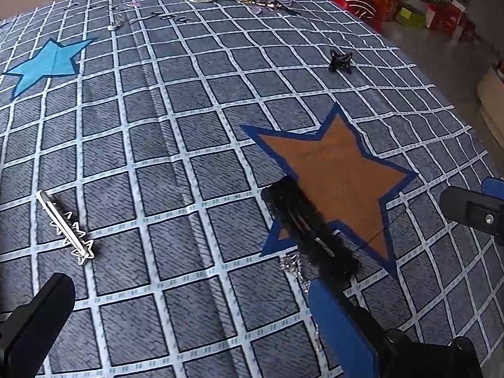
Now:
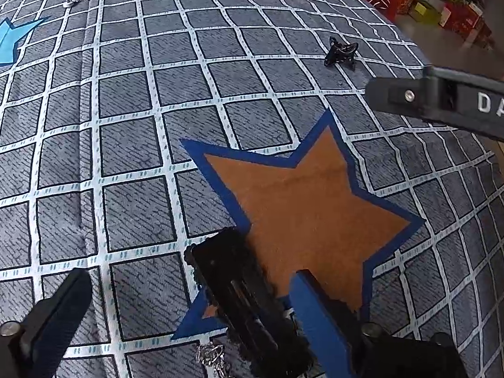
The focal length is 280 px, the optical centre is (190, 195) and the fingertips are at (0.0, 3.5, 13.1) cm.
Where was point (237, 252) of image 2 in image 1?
[295, 193]
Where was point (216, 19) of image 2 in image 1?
[243, 40]
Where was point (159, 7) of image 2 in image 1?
[194, 31]
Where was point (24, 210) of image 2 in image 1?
[124, 178]
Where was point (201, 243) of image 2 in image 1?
[272, 185]
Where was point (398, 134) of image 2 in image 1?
[389, 116]
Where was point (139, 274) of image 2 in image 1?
[230, 213]
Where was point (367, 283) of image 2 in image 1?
[384, 213]
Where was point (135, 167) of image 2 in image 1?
[211, 144]
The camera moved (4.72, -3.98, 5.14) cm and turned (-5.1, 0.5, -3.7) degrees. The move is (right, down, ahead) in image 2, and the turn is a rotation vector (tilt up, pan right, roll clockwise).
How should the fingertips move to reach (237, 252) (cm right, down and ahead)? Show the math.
Same point in image 1: (295, 193)
Lens distortion: small
Without the rotation = (295, 193) rotated by (5.1, -0.5, 3.7) degrees = (293, 175)
Parallax in y = 175 - 252 = -77 px
Pixels from centre = 175 - 195 = -20 px
Depth = (focal length * move down - pixels from centre * move ahead) / parallax = (280 * (-3.98) - (-20) * 5.14) / (-77) = (-1114.4 - (-102.8)) / (-77) = -1011.6 / (-77) = 13.1 cm
Right of the camera = (x - centre x) * depth / focal length = (237 - 190) * 13.1 / 280 = 2.2 cm
Down from the camera = (y - centre y) * depth / focal length = (252 - 195) * 13.1 / 280 = 2.7 cm
Offset = (right, down, depth) - fingertips = (2.2, 2.7, 13.1) - (0.0, 3.5, 13.1) = (2.2, -0.8, 0.0) cm
Between the fingers? maybe
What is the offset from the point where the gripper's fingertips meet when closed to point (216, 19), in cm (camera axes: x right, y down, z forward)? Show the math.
Same point in image 1: (243, 40)
Lens distortion: too large to triangulate
Depth by eye: about 22.0 cm
Right of the camera: about 2.4 cm
Down from the camera: about -16.2 cm
Offset = (right, down, depth) - fingertips = (2.4, -16.2, 22.0) - (0.0, 3.5, 13.1) = (2.4, -19.7, 8.9) cm
Between the fingers? no
